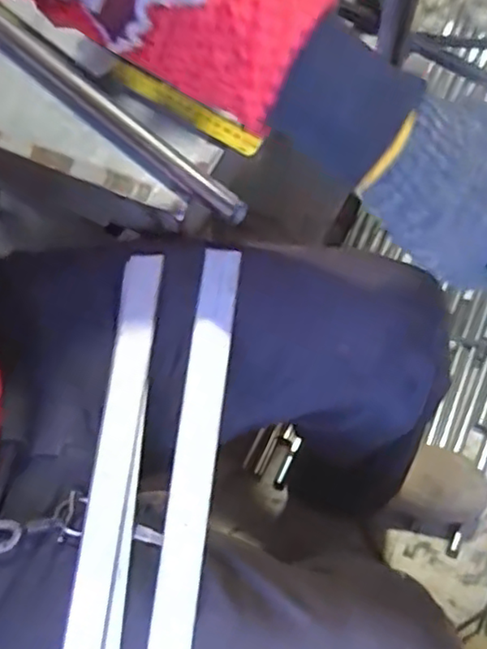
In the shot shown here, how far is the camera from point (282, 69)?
338mm

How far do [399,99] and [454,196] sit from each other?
0.058 m

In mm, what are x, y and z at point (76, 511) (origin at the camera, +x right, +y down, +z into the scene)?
(-111, 127, 403)

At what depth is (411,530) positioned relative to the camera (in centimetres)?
87.4

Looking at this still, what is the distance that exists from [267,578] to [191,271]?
21.8 centimetres

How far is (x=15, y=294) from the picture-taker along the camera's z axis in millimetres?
461

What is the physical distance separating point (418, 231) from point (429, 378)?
162 mm

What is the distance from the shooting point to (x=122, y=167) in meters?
0.519

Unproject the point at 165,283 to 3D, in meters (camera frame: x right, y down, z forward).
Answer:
(-0.056, -0.024, 0.459)

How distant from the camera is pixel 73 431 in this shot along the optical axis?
0.424 metres

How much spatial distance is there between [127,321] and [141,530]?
14.5 centimetres

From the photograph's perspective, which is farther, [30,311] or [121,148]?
[121,148]

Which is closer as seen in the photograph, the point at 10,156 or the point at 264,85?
the point at 264,85

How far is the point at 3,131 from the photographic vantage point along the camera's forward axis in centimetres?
54.1

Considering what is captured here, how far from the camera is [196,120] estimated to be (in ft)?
1.773

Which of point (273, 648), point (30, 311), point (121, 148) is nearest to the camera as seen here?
point (273, 648)

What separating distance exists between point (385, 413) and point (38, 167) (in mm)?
344

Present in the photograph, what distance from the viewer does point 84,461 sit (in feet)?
1.365

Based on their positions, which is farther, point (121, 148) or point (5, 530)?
point (121, 148)

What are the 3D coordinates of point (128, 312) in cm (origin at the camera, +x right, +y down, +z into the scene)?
(-8.2, -0.3, 45.2)

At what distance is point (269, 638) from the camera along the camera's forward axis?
344mm

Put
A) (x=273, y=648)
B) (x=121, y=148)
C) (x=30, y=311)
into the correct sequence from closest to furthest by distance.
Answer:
(x=273, y=648)
(x=30, y=311)
(x=121, y=148)
